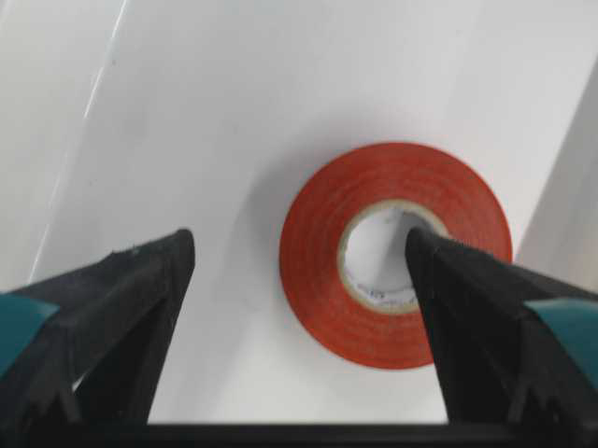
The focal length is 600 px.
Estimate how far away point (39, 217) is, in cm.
20.5
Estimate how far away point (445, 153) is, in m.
0.182
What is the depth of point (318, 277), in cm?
18.8
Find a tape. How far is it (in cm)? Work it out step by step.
Position in the image: (402, 186)
Opposite edges: (316, 339), (456, 160)
Span in the image = √((456 - 316)² + (339 - 160)²) = 227 px
Real span ≈ 7.1 cm
Depth = focal length · real span / span in the image = 600 · 7.1 / 227 = 18.8 cm
